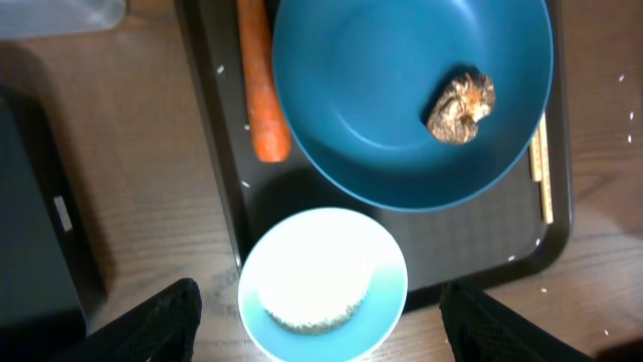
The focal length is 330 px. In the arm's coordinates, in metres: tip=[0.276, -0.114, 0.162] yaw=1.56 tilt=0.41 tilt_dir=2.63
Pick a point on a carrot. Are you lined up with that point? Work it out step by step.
Carrot: pixel (268, 127)
Going straight down, the gripper lands at: (279, 202)
Error right in the image ≈ -0.009 m
Error up in the image ≈ 0.057 m
Image right, in the arm's axes = (cos(yaw), sin(yaw)) = (cos(1.56), sin(1.56)) = (0.011, 1.000)
Image up, in the arm's axes = (-sin(yaw), cos(yaw)) = (-1.000, 0.011)
Move = error right × image right + error up × image up = -0.009 × (0.011, 1.000) + 0.057 × (-1.000, 0.011) = (-0.057, -0.008) m
Target = tip + move = (0.276, -0.114) + (-0.057, -0.008) = (0.219, -0.122) m
Length of the move = √((-0.057)² + (-0.008)²) = 0.058 m
Lined up (within 0.02 m)? 0.058 ≥ 0.02, so no
